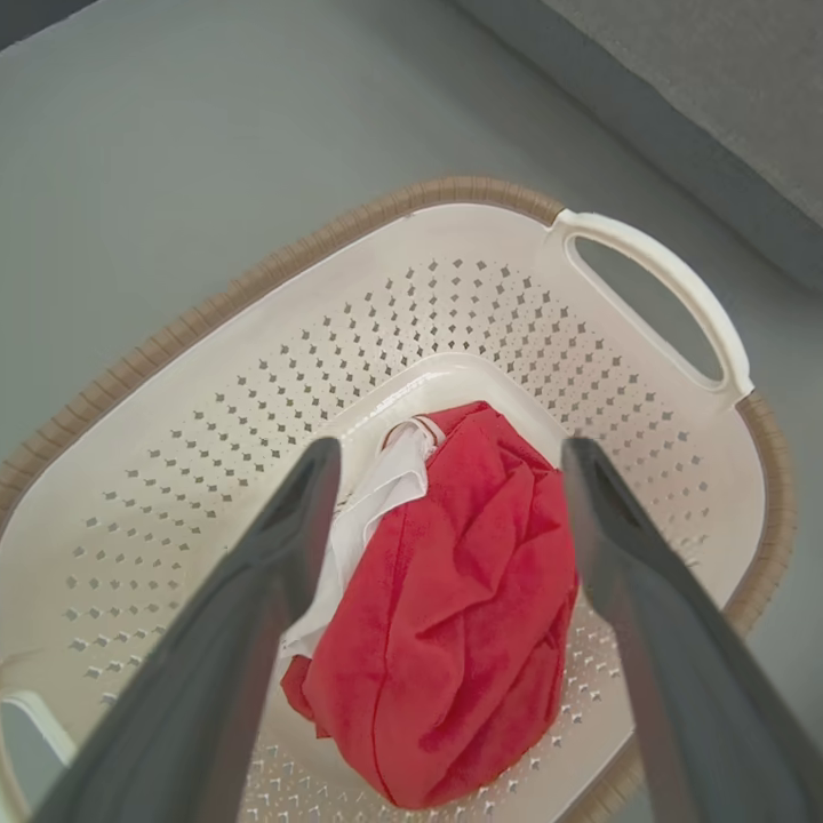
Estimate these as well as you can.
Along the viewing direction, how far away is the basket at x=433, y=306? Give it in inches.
Somewhere near 12.5 in.
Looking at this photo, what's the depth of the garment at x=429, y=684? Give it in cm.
23.0 cm, roughly.
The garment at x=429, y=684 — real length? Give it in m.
0.177 m.
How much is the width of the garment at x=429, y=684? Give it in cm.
My estimate is 10.6 cm.
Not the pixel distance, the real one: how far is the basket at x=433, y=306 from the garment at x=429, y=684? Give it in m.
Approximately 0.199 m.
